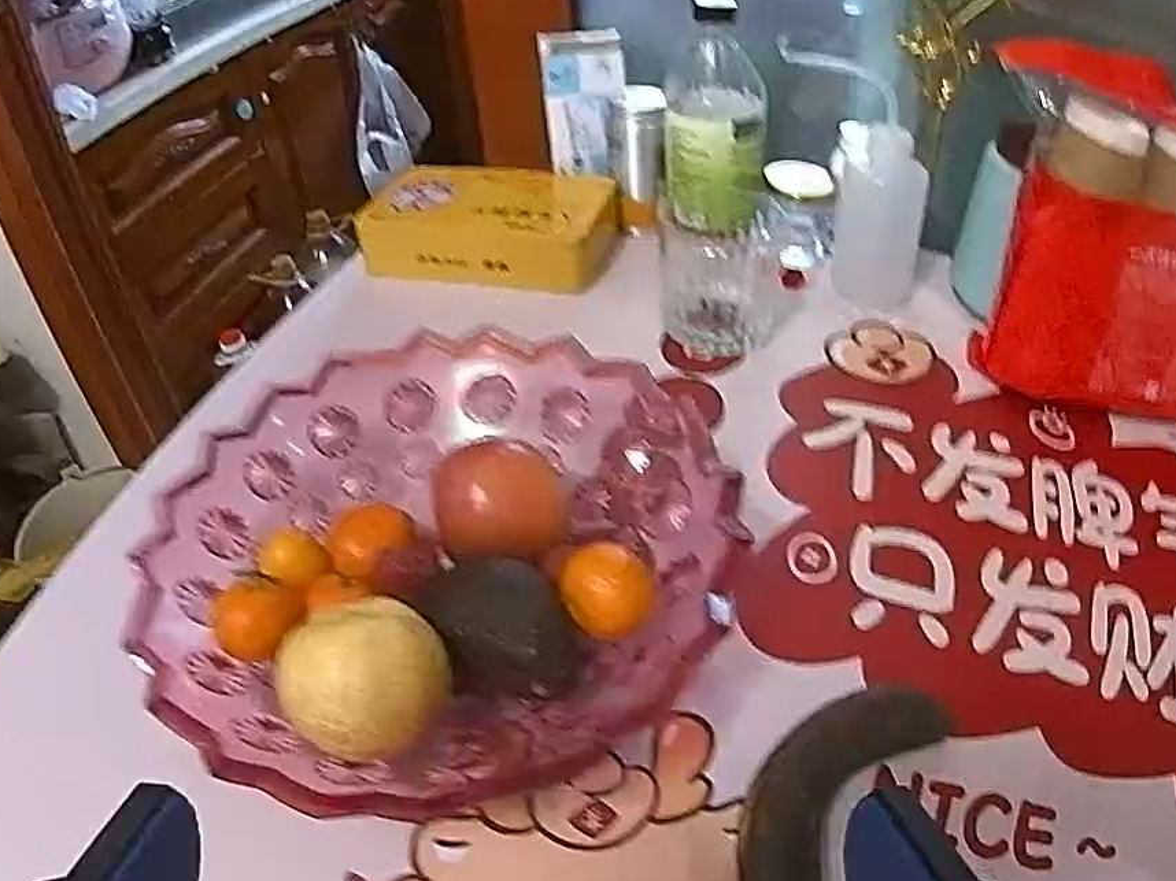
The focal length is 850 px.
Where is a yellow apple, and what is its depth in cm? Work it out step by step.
Pixel: (363, 674)
Edge pixels: (302, 738), (422, 618)
Span in the image = sqrt((422 - 302)^2 + (738 - 618)^2) = 170 px
Actual span: about 6.5 cm
Distance = focal length * actual span / span in the image = 850 * 6.5 / 170 = 32.5 cm
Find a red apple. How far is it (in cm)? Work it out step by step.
Pixel: (500, 496)
Edge pixels: (431, 499), (569, 499)
Span in the image = 569 - 431 = 138 px
Actual span: about 6.3 cm
Distance = focal length * actual span / span in the image = 850 * 6.3 / 138 = 38.8 cm
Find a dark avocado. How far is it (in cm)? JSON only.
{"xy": [505, 626], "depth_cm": 33.6}
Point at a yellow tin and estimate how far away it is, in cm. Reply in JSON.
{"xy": [491, 226], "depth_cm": 56.5}
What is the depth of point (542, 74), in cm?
62.2
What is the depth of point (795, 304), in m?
0.550
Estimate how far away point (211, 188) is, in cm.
137.5
